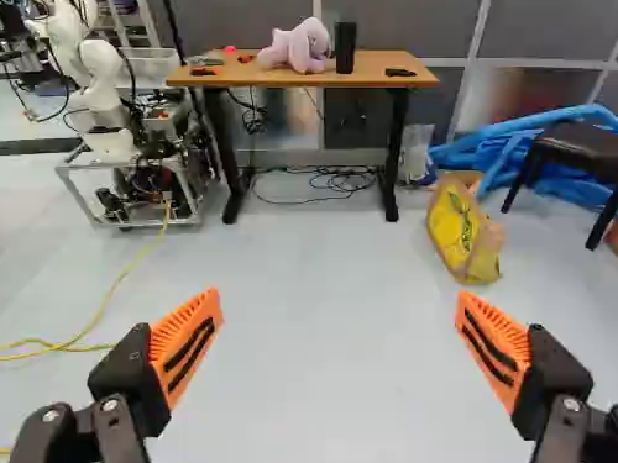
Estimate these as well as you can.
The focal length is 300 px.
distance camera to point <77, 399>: 1.00 m
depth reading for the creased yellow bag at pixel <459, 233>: 1.25 m
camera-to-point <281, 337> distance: 1.11 m
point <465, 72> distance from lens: 1.64 m
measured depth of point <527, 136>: 1.65 m
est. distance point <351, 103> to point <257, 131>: 0.62 m
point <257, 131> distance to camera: 1.94 m
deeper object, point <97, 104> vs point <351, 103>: Point <351, 103>
